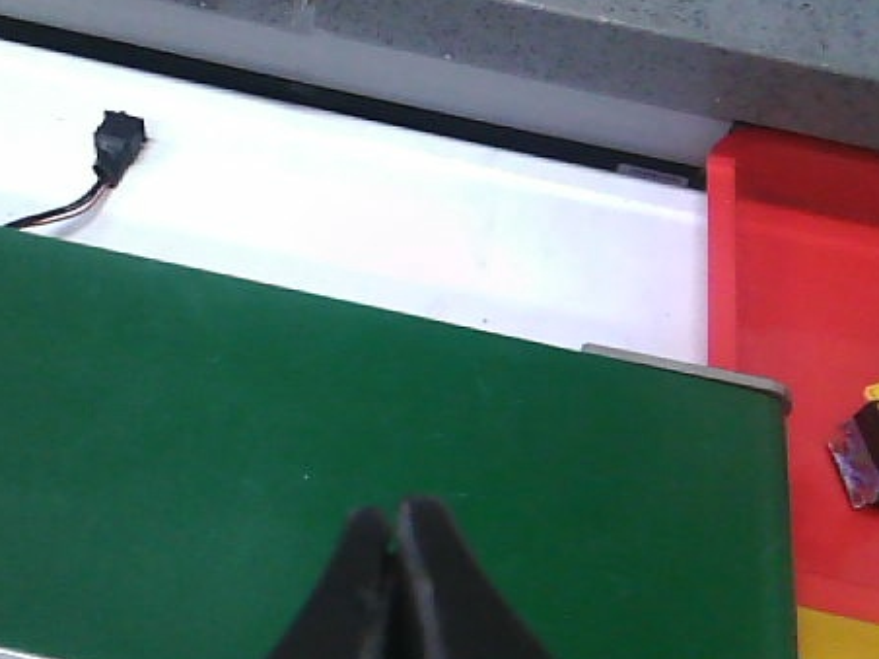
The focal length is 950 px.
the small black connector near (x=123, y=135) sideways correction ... 13.3 centimeters left
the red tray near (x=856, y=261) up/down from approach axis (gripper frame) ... 7.2 centimeters down
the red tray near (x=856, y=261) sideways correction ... 23.7 centimeters right
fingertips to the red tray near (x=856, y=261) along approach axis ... 36.5 centimeters
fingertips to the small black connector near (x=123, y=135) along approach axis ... 38.4 centimeters
